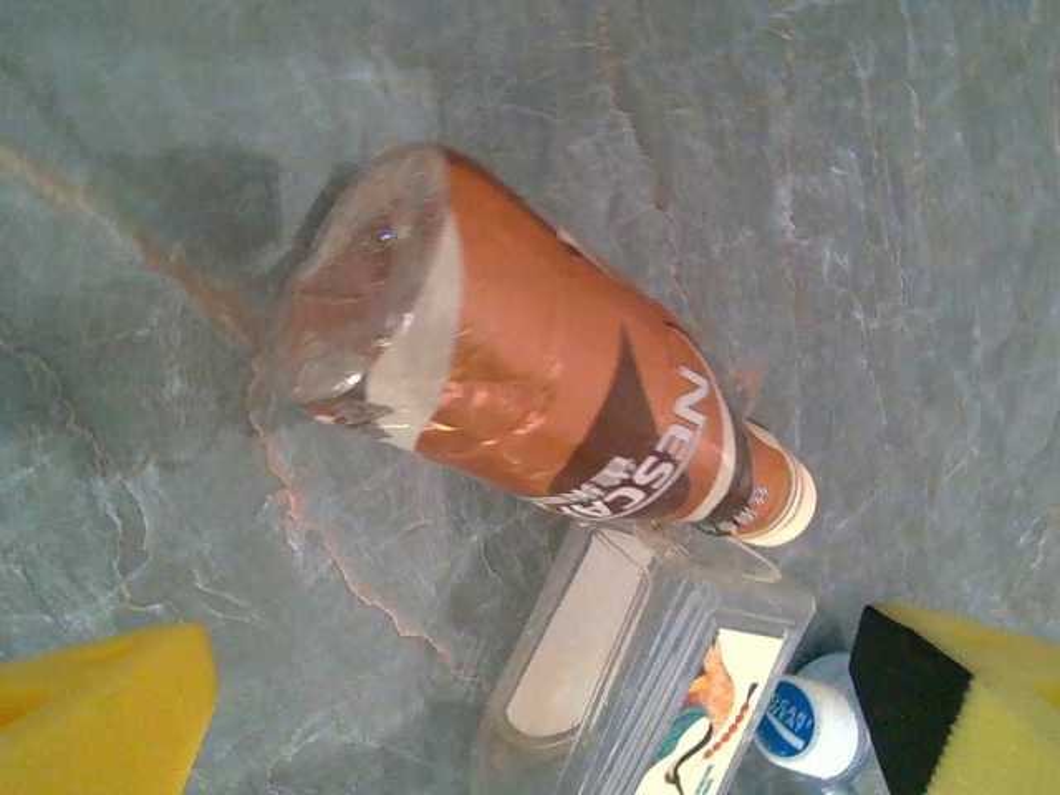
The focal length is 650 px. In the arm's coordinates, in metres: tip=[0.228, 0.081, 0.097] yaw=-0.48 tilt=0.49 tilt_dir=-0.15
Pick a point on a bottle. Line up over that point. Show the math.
Bottle: pixel (451, 327)
Spot straight below the gripper: (377, 444)
Error right in the image: about -0.002 m
Error up in the image: about 0.042 m
Image right, in the arm's axes = (cos(yaw), sin(yaw)) = (cos(-0.48), sin(-0.48)) = (0.887, -0.462)
Image up, in the arm's axes = (-sin(yaw), cos(yaw)) = (0.462, 0.887)
Move = error right * image right + error up * image up = -0.002 * (0.887, -0.462) + 0.042 * (0.462, 0.887) = (0.018, 0.038) m
Goal = tip + move = (0.228, 0.081) + (0.018, 0.038) = (0.246, 0.119) m
Length of the move = sqrt(0.018^2 + 0.038^2) = 0.042 m
Lined up to begin with (within 0.02 m)? 0.042 >= 0.02, so no
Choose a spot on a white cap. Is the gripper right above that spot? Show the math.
White cap: pixel (807, 736)
Spot straight below the gripper: (377, 444)
Error right in the image: about 0.125 m
Error up in the image: about -0.114 m
Image right, in the arm's axes = (cos(yaw), sin(yaw)) = (cos(-0.48), sin(-0.48)) = (0.887, -0.462)
Image up, in the arm's axes = (-sin(yaw), cos(yaw)) = (0.462, 0.887)
Move = error right * image right + error up * image up = 0.125 * (0.887, -0.462) + (-0.114) * (0.462, 0.887) = (0.058, -0.159) m
Goal = tip + move = (0.228, 0.081) + (0.058, -0.159) = (0.286, -0.078) m
Length of the move = sqrt(0.058^2 + (-0.159)^2) = 0.169 m
Lined up (within 0.02 m)? 0.169 >= 0.02, so no
